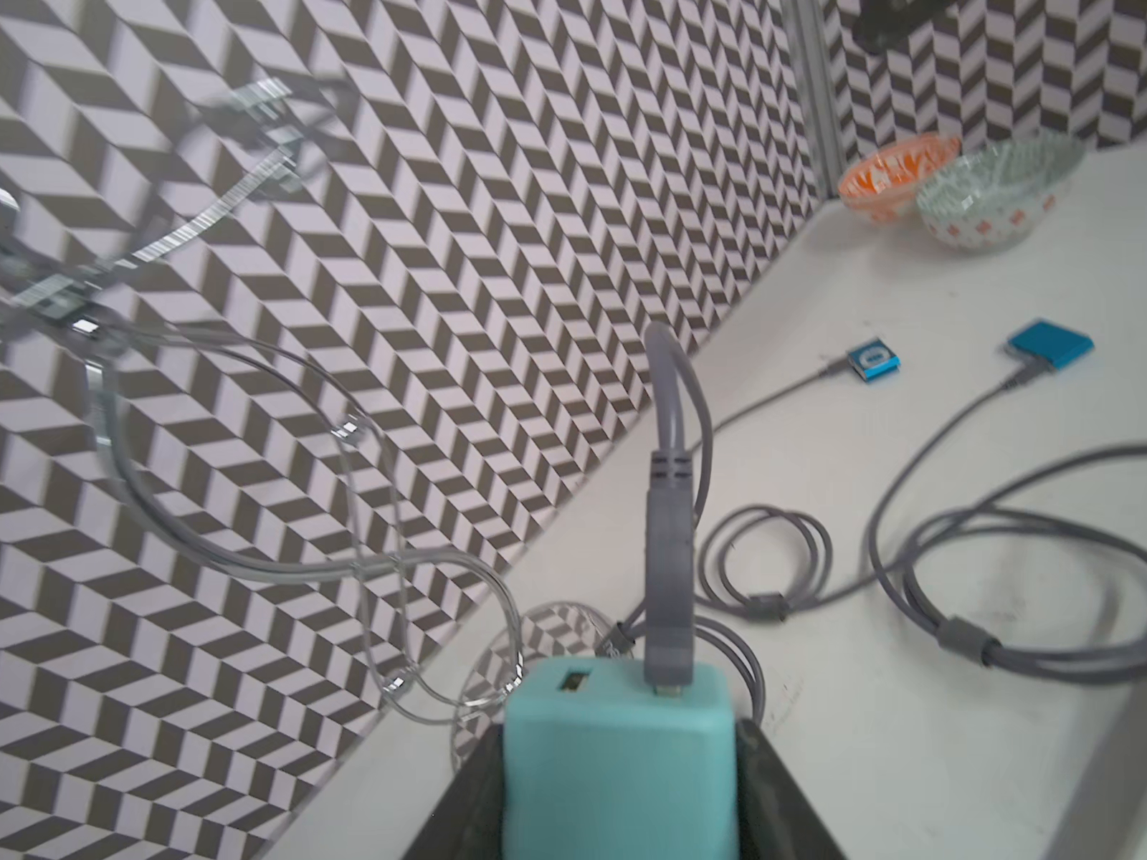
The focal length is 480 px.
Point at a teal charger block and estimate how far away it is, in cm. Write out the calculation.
Position in the image: (619, 757)
Opposite edges: (503, 758), (735, 758)
Size in the image = 735 - 503 = 232 px
Physical size: about 3.6 cm
Distance = focal length * physical size / size in the image = 480 * 3.6 / 232 = 7.4 cm
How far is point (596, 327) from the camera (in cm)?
51.4
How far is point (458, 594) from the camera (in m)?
0.473
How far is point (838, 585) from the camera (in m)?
0.304
